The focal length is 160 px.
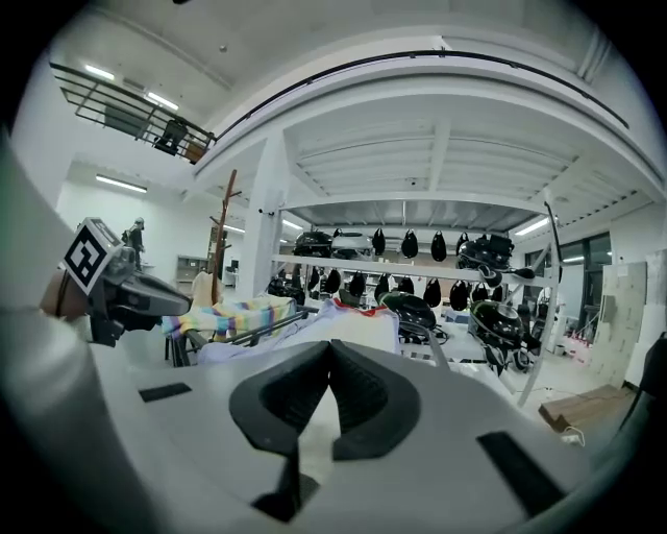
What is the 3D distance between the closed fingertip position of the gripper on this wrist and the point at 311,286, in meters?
1.673

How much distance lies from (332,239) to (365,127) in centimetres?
132.7

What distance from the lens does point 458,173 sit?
1.707 m

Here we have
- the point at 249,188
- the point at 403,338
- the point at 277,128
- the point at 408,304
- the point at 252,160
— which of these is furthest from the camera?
the point at 249,188

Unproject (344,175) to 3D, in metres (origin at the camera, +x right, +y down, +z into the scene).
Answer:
(0.180, -1.413, 2.350)

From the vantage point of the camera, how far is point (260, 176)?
1.252 meters

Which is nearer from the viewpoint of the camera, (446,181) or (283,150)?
(283,150)

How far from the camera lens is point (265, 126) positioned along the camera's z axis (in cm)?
135.1

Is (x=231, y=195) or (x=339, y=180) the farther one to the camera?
(x=339, y=180)

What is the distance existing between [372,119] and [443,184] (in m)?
1.706

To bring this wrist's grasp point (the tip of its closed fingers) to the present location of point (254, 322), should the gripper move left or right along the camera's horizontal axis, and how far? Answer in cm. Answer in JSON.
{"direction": "left", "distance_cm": 26.9}

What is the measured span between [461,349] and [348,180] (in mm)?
2661

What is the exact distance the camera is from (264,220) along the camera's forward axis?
1.204 metres

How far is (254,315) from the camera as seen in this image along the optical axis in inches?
20.14

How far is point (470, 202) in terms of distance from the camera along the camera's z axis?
68.9cm

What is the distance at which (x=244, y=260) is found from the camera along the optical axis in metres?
1.227

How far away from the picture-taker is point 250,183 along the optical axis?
8.665 feet

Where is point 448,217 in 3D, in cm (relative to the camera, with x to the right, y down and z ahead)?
(88.8, -35.1, 102.8)

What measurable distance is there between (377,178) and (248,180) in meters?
2.328

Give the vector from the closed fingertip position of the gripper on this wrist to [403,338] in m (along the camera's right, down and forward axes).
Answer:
(0.393, 0.360, 0.664)

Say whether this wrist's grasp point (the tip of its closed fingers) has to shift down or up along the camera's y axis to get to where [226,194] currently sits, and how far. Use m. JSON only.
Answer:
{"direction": "up", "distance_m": 0.544}

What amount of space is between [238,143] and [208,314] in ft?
7.359

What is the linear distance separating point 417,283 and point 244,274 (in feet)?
17.195

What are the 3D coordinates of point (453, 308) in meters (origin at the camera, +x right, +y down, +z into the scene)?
(1.041, 0.390, 1.137)

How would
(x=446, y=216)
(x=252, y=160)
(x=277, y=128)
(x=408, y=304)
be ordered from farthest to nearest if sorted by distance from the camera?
(x=252, y=160), (x=277, y=128), (x=446, y=216), (x=408, y=304)

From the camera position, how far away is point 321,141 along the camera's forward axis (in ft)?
5.471
